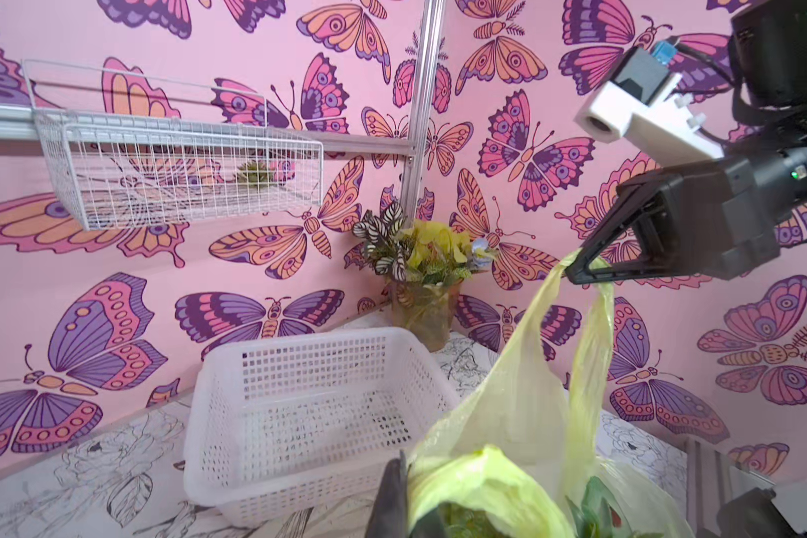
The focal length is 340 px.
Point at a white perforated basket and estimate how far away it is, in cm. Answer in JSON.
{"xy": [308, 409], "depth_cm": 58.1}
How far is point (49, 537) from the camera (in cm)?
37.4
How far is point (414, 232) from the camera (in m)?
0.680
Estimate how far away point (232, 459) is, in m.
0.478
